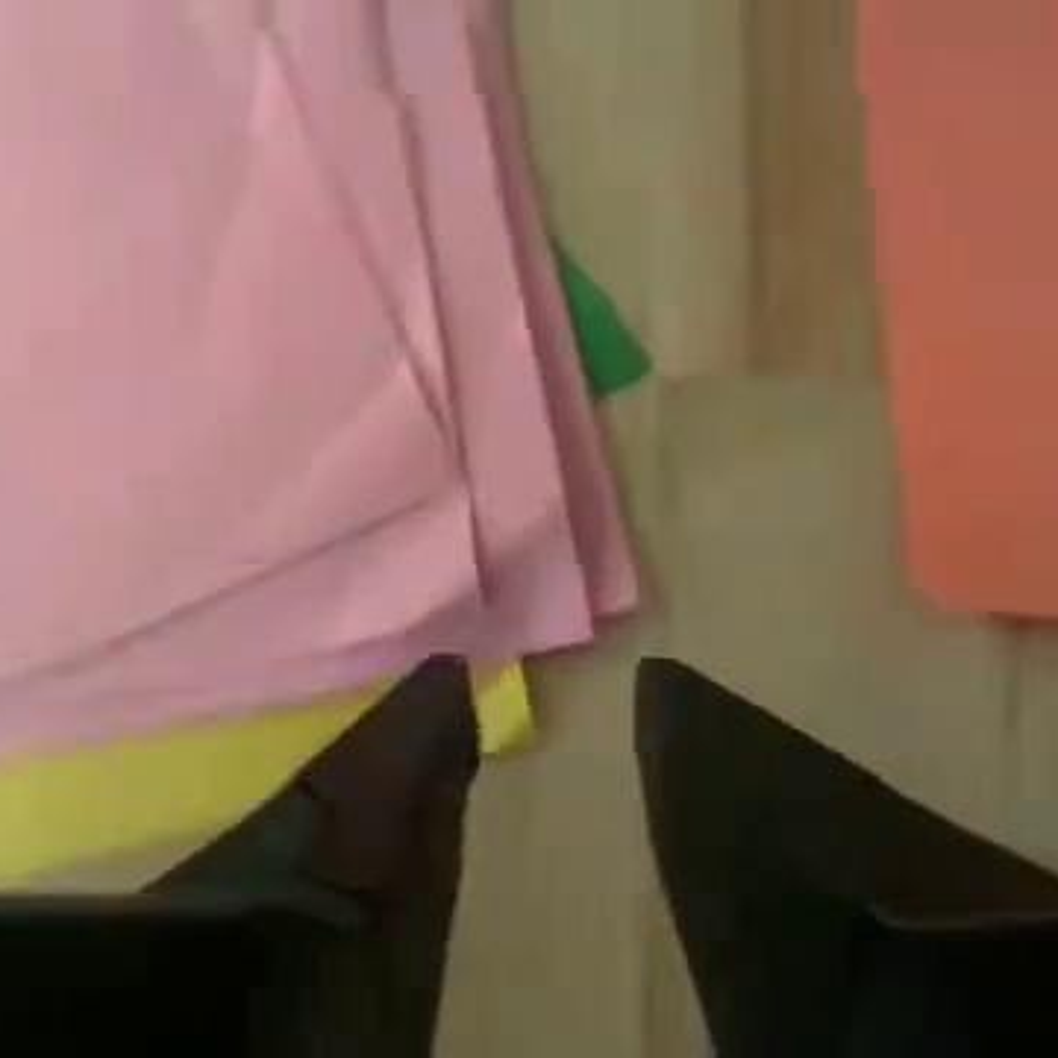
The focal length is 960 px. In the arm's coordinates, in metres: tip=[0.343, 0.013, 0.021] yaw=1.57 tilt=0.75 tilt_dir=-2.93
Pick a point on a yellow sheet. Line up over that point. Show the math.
Yellow sheet: pixel (72, 809)
Going straight down, the gripper lands at: (571, 746)
Offset right in the image ≈ -0.077 m
Offset up in the image ≈ -0.007 m
Image right, in the arm's axes = (cos(yaw), sin(yaw)) = (cos(1.57), sin(1.57)) = (0.001, 1.000)
Image up, in the arm's axes = (-sin(yaw), cos(yaw)) = (-1.000, 0.001)
Move = offset right × image right + offset up × image up = -0.077 × (0.001, 1.000) + (-0.007) × (-1.000, 0.001) = (0.007, -0.077) m
Target = tip + move = (0.343, 0.013) + (0.007, -0.077) = (0.350, -0.064) m
Length of the move = √(0.007² + (-0.077)²) = 0.077 m
Lined up to begin with (within 0.02 m)? 0.077 ≥ 0.02, so no
